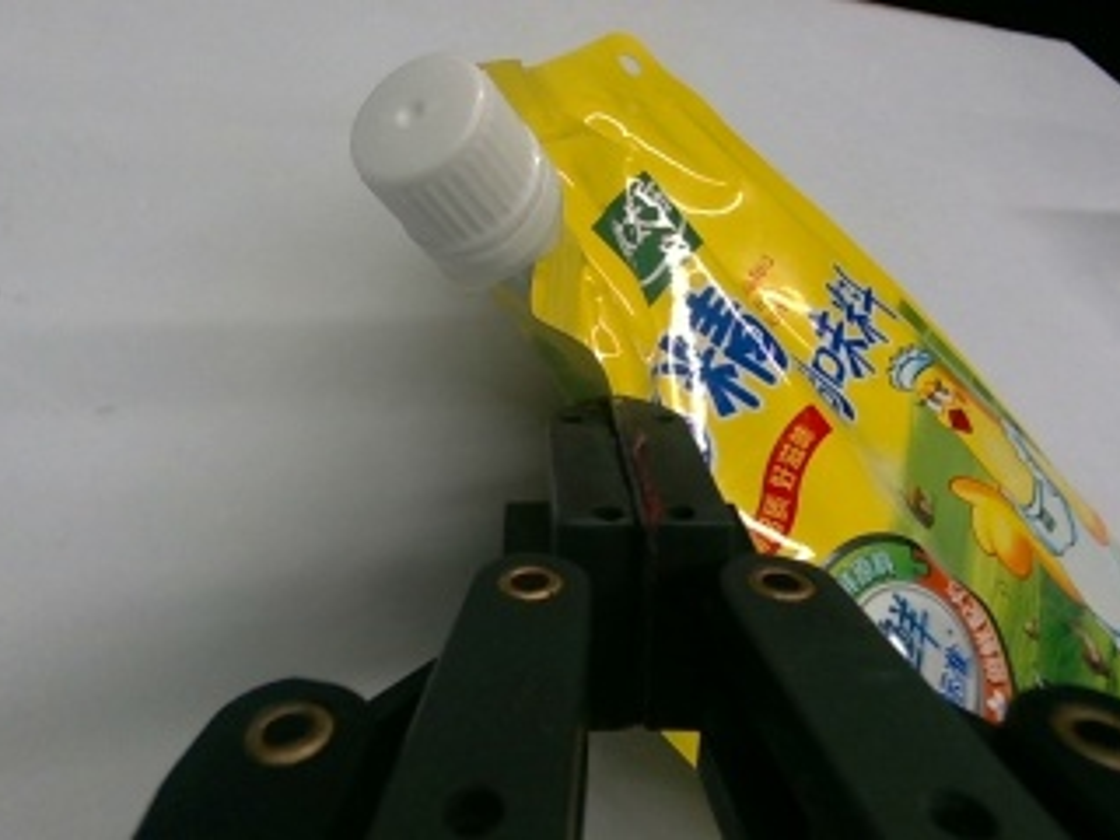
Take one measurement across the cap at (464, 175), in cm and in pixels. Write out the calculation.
Actual size ≈ 3.3 cm
Edge pixels: (385, 83), (536, 258)
Size in the image = √((536 - 385)² + (258 - 83)²) = 231 px
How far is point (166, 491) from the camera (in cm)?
13.3
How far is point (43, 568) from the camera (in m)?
0.119
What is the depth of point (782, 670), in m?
0.061
